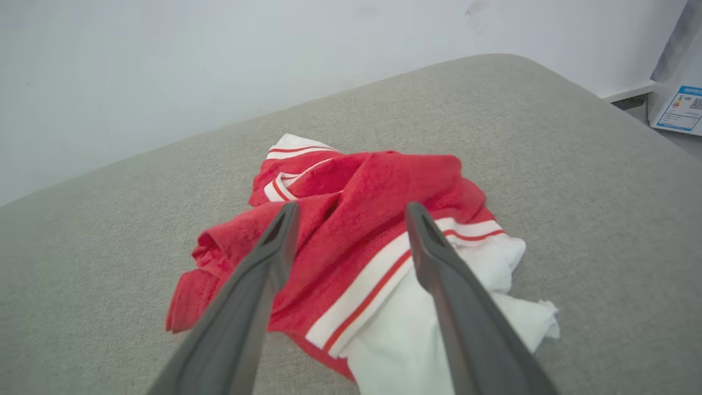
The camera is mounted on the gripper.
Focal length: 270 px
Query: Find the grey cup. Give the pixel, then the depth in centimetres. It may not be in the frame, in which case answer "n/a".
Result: n/a
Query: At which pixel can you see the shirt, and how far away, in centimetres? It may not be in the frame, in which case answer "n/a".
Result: x=362, y=186, 15.2 centimeters
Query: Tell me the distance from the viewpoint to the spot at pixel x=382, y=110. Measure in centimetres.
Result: I'd say 33.3 centimeters.
